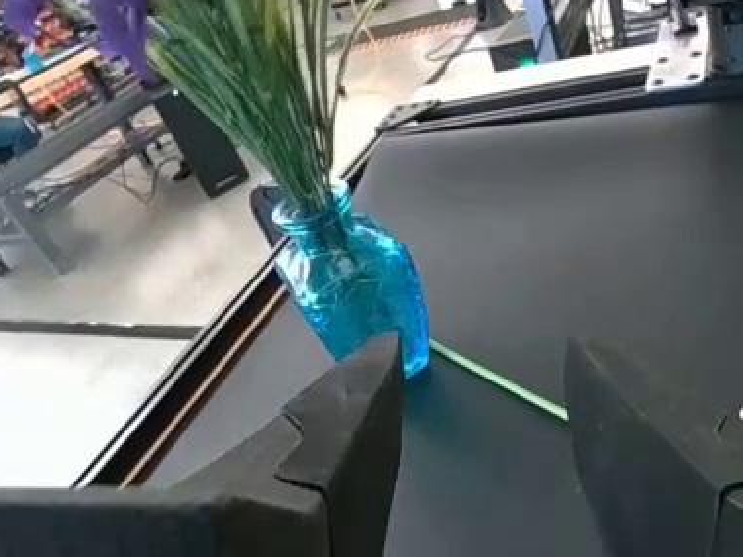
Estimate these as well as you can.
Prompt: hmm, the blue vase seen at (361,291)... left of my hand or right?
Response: left

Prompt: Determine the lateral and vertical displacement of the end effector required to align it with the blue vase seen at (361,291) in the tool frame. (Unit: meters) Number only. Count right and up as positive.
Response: [-0.051, -0.083]

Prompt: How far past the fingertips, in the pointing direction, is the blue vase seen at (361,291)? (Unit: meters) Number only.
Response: 0.229

